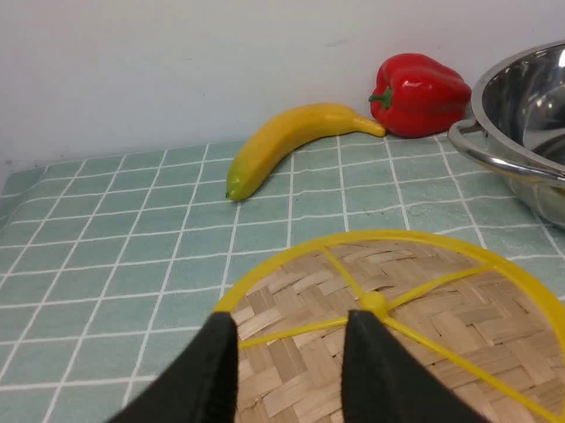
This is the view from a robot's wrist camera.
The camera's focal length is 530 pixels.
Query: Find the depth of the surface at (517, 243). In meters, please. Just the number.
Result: 0.369
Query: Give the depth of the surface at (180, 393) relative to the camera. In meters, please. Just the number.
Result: 0.081
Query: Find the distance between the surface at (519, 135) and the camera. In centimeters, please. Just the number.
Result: 44.9
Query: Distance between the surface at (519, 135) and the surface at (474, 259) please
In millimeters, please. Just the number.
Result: 163
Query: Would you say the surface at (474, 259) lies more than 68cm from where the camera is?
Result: No.
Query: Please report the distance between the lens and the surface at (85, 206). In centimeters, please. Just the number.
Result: 50.1
